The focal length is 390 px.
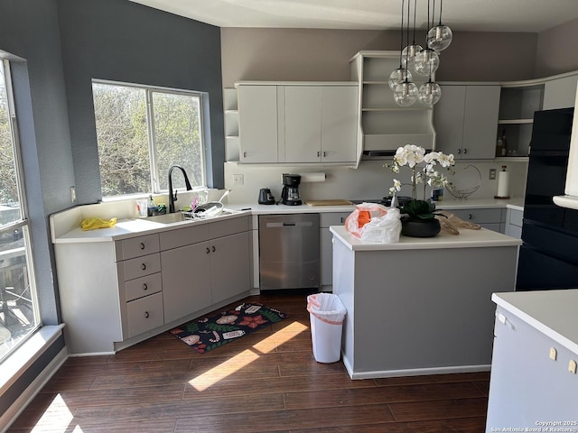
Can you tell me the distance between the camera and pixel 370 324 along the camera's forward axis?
2396mm

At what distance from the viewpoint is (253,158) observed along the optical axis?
3.86 m

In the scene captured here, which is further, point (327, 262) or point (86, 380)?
point (327, 262)

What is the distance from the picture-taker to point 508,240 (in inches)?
93.4

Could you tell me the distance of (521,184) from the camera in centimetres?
445

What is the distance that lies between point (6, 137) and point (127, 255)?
1.04 metres

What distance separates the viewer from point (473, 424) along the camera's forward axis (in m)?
2.07

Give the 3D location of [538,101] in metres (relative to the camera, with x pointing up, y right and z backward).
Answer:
(1.20, 2.61, -4.06)

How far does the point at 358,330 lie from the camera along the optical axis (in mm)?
2398

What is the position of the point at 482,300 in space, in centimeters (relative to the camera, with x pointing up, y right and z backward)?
(-53, 122, -244)

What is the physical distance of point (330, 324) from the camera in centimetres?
255

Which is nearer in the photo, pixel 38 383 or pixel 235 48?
pixel 38 383

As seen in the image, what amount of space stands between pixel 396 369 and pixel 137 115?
2.96m

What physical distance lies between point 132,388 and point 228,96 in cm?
284

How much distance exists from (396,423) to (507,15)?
3.69 meters

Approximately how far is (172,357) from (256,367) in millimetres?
625

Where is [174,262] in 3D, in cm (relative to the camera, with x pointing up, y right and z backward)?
(-36, -91, -309)

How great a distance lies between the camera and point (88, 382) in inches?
98.2

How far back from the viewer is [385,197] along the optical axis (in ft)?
14.1

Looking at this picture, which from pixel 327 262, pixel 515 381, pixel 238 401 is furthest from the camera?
pixel 327 262

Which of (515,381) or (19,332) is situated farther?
(19,332)

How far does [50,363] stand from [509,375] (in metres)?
2.66

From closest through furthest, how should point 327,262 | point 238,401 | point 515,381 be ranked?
point 515,381 → point 238,401 → point 327,262
